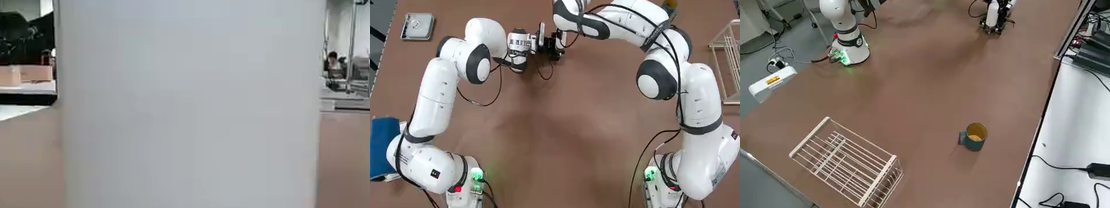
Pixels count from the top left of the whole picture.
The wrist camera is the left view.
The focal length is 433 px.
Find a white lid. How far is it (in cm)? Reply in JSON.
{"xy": [190, 114], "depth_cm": 9.0}
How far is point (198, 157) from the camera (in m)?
0.092
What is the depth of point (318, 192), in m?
0.480
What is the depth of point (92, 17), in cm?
9.0
